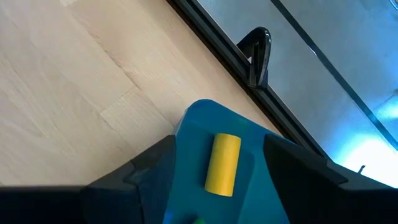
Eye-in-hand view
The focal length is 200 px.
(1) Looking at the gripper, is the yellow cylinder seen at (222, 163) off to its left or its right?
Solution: right
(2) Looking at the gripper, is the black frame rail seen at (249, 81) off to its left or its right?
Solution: right
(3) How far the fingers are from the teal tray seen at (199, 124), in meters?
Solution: 0.120 meters
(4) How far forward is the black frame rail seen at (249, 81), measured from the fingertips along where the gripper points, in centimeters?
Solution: 14.2 centimeters
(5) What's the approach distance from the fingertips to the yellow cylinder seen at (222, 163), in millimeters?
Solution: 88 millimeters
